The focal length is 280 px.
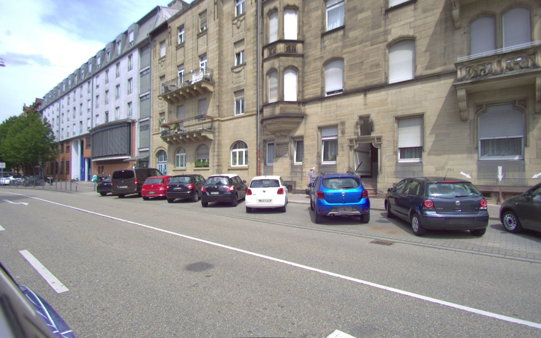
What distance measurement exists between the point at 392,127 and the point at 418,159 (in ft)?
6.10

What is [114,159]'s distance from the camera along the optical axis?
3372 centimetres

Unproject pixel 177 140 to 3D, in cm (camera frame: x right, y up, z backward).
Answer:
(-760, 226, -2398)

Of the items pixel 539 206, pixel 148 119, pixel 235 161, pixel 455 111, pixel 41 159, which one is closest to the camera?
pixel 539 206

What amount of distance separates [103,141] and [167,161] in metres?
14.0

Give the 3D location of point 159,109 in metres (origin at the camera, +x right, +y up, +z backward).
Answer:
(-10.75, 5.70, -28.31)

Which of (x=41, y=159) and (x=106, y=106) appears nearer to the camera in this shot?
(x=106, y=106)

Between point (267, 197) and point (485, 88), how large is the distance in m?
9.38

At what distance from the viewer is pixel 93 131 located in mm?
37908

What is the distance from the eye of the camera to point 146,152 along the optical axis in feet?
101

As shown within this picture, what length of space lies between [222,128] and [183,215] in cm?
1150

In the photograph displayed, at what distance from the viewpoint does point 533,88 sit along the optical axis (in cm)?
1019

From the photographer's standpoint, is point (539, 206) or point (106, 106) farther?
point (106, 106)

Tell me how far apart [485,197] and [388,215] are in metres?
3.61

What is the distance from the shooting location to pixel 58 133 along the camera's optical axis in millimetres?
55269

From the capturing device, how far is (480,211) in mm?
6564

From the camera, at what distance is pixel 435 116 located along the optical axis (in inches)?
482

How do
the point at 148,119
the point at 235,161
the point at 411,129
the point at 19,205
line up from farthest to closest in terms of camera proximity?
the point at 148,119 > the point at 235,161 > the point at 19,205 > the point at 411,129

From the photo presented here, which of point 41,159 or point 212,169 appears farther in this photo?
point 41,159

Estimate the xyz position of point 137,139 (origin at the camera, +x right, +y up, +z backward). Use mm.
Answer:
(-14578, 3142, -31781)

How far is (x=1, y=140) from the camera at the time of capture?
5578 cm

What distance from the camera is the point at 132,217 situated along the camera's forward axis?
34.9 ft

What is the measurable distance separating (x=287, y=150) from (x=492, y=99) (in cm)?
1022
